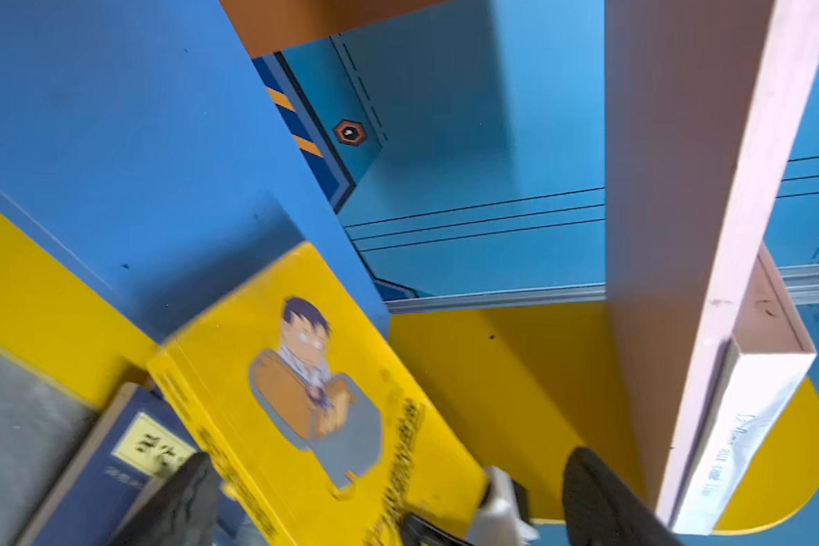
Q: When shrinking the frame from the left edge only, which survives the crop longest, the white book @ (771, 347) or the yellow book @ (329, 442)?
A: the white book
Q: Always grabbing the rightmost remaining item in view, which of the white book @ (771, 347) or the yellow book @ (329, 442) gets picked second?
A: the yellow book
Q: To drag a selection box from the center of the yellow book @ (329, 442) to the center of the white book @ (771, 347) in top-origin pixel coordinates, would the y displacement be negative or positive?
A: negative
Q: If a lamp at the camera lit two equally pale objects, which would get more light, the white book @ (771, 347) or the yellow book @ (329, 442)?
A: the white book
Q: Turn the image upside down: which of the white book @ (771, 347) or the yellow book @ (329, 442) would now appear lower?
A: the white book
